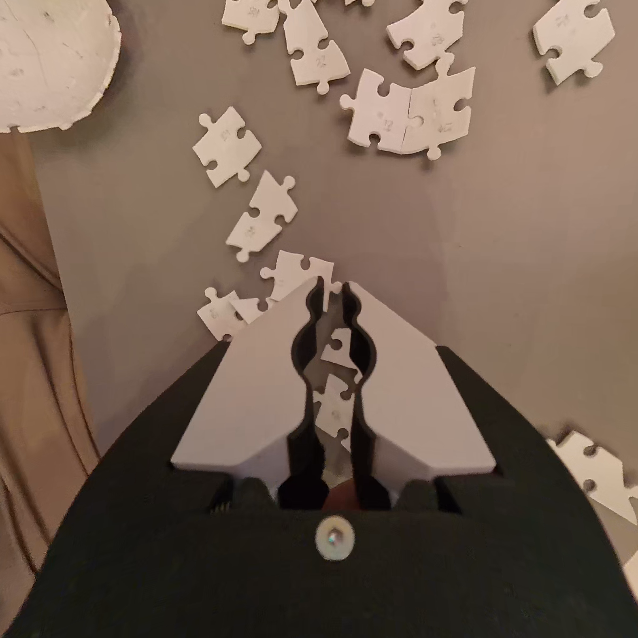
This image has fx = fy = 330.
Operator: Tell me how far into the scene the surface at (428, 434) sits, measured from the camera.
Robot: 6.9 cm
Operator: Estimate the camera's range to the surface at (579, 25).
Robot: 12.5 cm
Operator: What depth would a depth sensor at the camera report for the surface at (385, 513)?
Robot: 5.3 cm
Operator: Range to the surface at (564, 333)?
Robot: 13.8 cm
